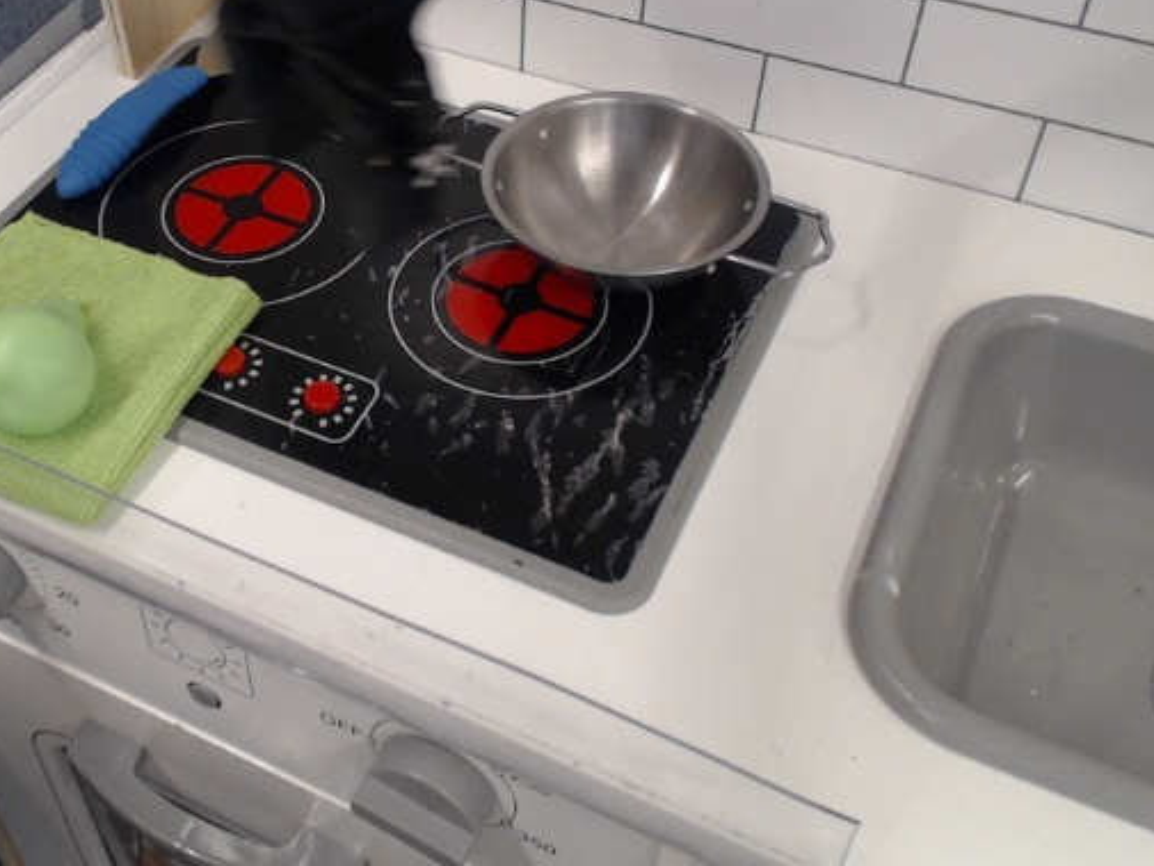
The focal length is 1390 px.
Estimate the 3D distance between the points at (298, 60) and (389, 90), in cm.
5.6
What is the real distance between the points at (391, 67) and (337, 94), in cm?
3.2
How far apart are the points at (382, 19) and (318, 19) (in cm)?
1.8
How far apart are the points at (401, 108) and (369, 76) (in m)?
0.012
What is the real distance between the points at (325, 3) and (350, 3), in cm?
0.8
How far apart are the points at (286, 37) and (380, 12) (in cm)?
2.6
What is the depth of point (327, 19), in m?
0.371
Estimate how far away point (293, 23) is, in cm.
37.2
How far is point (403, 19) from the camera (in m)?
0.374
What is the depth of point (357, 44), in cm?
36.8
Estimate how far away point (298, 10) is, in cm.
36.6
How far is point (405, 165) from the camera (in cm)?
37.0
